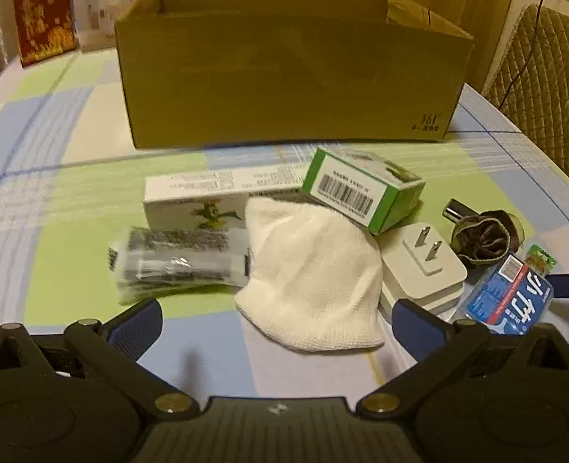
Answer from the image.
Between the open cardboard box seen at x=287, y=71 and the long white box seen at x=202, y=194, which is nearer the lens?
long white box
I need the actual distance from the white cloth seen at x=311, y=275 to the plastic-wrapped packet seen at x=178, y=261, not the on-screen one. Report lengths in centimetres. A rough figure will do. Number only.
8
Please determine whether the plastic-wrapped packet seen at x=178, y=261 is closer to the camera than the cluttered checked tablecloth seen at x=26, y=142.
Yes.
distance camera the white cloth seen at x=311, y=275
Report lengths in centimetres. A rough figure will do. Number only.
20
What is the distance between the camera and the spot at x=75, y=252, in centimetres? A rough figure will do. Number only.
23
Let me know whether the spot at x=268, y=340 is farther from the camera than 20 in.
No.
